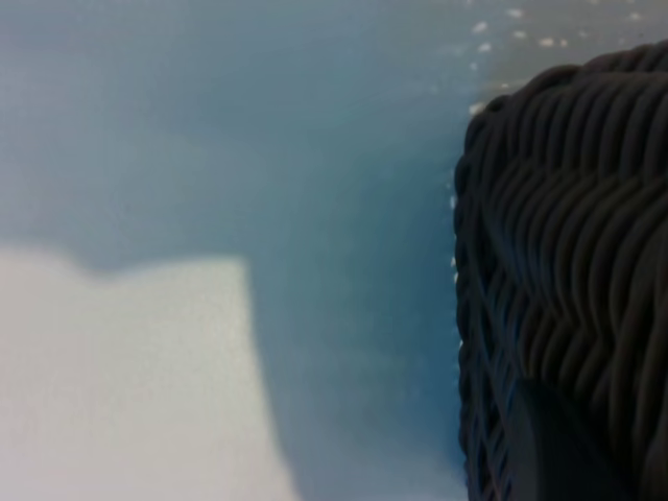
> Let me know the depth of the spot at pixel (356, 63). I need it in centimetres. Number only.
15.2
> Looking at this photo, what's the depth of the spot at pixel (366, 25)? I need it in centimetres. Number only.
15.0
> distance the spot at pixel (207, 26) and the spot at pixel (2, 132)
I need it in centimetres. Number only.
6.1
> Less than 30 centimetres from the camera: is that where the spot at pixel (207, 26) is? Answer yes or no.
Yes.
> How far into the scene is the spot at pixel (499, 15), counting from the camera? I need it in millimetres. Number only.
155
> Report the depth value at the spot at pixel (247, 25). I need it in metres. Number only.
0.147
